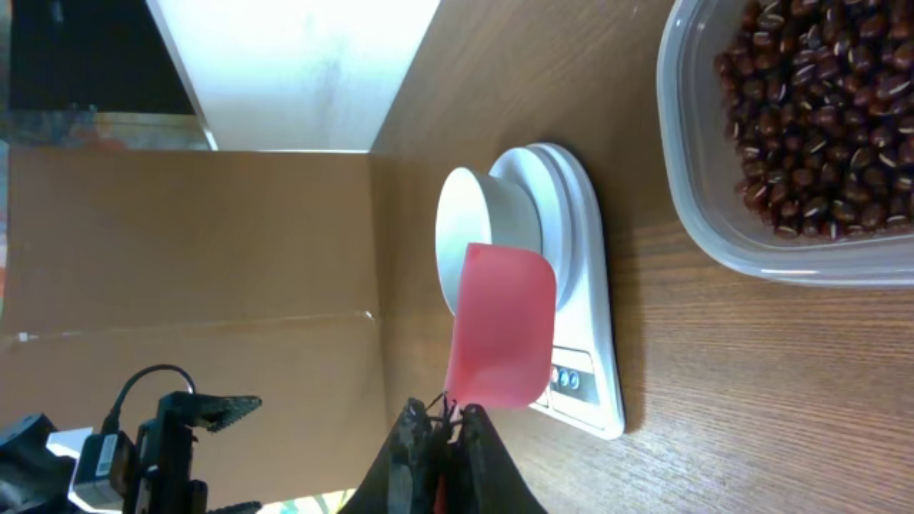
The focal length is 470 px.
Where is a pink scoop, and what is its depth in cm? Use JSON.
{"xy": [500, 361], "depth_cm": 10.6}
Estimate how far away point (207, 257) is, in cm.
105.7
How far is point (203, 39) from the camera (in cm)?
69.3
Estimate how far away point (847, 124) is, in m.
0.14
